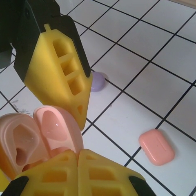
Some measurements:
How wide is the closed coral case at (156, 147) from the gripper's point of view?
From the image, the width of the closed coral case at (156, 147) is estimated at 4.4 cm.

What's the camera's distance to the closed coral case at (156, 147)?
In this image, the depth of the closed coral case at (156, 147) is roughly 27.8 cm.

